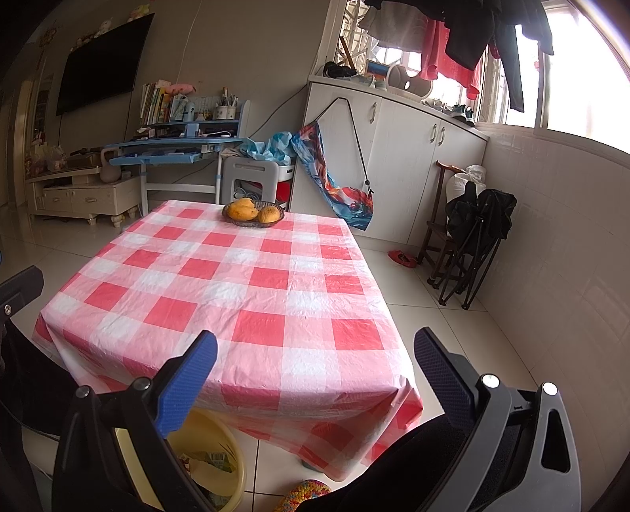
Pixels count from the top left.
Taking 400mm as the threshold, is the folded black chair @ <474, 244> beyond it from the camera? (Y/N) Y
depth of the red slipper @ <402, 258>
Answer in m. Looks like 1.497m.
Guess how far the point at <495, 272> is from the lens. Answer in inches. It's about 44.9in away.
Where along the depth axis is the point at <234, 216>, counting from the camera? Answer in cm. Around 50.6cm.
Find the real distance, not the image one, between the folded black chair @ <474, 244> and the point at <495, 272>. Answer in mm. Close to 358mm.
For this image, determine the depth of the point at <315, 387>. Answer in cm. 20.2cm, roughly.
